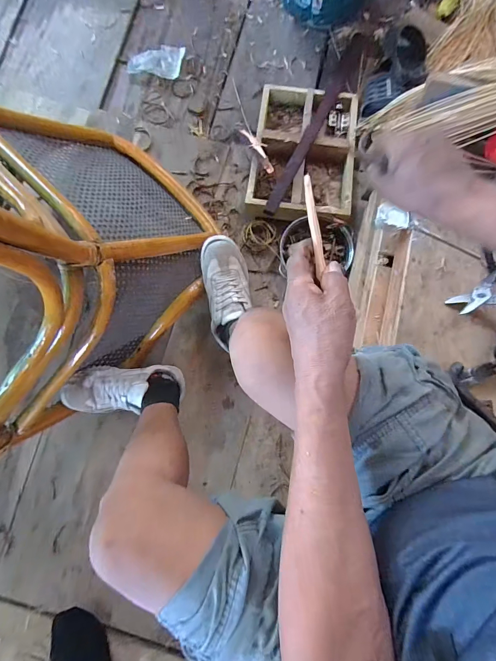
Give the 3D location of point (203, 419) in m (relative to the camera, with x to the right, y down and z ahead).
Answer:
(-0.106, 0.212, 0.784)

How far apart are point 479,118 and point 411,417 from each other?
483 millimetres

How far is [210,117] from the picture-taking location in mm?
921

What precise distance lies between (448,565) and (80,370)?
654mm

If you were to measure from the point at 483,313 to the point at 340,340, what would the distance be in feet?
1.239

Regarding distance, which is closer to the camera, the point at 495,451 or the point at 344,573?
the point at 344,573

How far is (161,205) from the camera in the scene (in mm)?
760

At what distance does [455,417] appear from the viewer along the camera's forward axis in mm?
349

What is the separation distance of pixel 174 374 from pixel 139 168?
20.33 inches

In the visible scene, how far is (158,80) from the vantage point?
0.932 meters

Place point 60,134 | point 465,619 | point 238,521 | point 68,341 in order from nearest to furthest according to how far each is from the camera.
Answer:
1. point 465,619
2. point 238,521
3. point 68,341
4. point 60,134

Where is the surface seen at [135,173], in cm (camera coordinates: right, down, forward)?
(-27.0, -37.8, 78.9)

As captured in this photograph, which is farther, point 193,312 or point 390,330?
point 193,312

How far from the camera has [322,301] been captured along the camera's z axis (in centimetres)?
28.6

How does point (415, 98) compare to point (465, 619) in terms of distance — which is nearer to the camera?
point (465, 619)

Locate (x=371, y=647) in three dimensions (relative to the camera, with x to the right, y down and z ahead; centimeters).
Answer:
(8.5, 21.8, 22.5)

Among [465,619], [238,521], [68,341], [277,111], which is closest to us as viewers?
[465,619]

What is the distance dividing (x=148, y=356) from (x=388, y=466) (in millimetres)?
612

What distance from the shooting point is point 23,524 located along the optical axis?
2.472 feet

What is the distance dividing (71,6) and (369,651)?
1499 millimetres

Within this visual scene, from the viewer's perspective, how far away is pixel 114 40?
94.7 cm

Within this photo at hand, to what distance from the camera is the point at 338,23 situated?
3.105ft

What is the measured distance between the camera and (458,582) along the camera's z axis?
23.2 centimetres
